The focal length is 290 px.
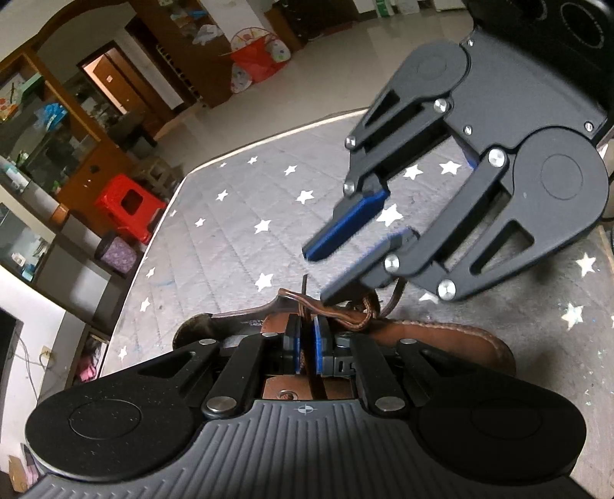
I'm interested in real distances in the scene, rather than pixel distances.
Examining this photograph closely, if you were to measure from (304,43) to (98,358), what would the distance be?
14.157ft

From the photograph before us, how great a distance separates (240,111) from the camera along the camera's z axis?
273.2 cm

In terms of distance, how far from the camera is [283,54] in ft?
10.158

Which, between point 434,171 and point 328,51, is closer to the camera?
point 434,171

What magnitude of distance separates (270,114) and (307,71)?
32.40 inches

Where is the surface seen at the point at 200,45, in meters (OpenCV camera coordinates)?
(-1.375, -2.690, 2.818)

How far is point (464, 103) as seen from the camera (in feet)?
0.320

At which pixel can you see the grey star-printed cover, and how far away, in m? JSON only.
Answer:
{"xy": [238, 245], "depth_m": 0.358}

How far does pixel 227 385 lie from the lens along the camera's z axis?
0.224 ft

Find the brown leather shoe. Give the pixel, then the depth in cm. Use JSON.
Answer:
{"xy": [441, 338], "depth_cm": 14.6}

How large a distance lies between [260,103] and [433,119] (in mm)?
2901

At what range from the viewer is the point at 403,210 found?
0.271 meters

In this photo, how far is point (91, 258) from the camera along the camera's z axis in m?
1.605

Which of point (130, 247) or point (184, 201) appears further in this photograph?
point (130, 247)

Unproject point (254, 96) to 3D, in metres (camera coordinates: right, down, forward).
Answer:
(-0.577, -1.742, 2.830)

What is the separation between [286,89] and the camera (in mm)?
2519

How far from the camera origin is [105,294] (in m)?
1.749

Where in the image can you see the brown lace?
(345, 317)

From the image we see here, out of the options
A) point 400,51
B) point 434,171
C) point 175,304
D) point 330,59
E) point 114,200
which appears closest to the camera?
point 434,171

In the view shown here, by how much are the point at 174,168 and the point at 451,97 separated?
3.008m
